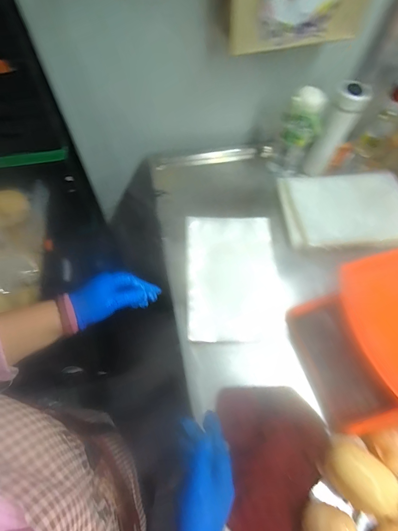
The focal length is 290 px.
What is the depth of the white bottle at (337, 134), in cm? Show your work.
Edges: (360, 82), (313, 176)
True size ~ 26.5 cm
Apparent size = sqrt((360 - 313)**2 + (176 - 82)**2) = 105 px
Depth = focal length * true size / apparent size = 290 * 26.5 / 105 = 73.2 cm
